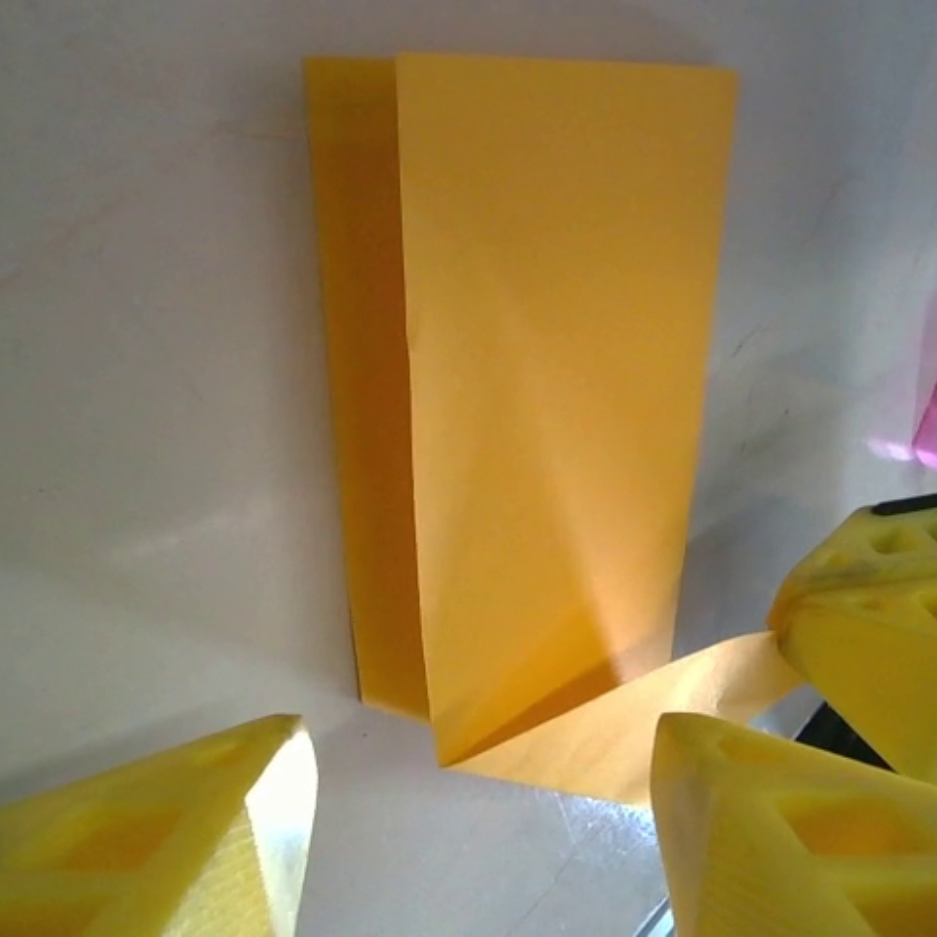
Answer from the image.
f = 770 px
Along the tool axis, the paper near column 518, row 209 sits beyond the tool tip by 4 cm.
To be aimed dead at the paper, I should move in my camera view up.
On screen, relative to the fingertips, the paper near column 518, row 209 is higher.
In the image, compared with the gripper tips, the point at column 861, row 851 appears lower.
